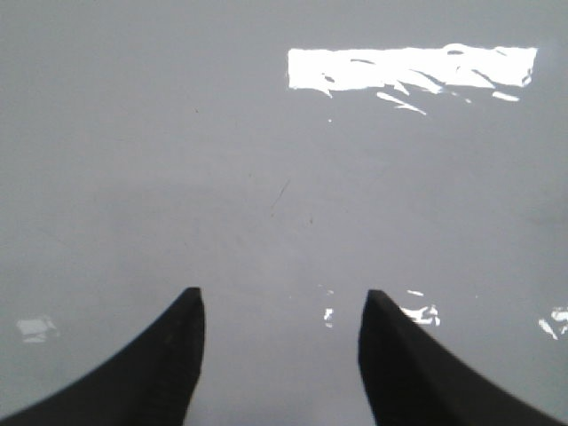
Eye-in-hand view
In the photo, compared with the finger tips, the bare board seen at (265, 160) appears higher.
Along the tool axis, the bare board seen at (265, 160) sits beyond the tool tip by 0.109 metres.
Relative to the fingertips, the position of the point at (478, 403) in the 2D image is lower.
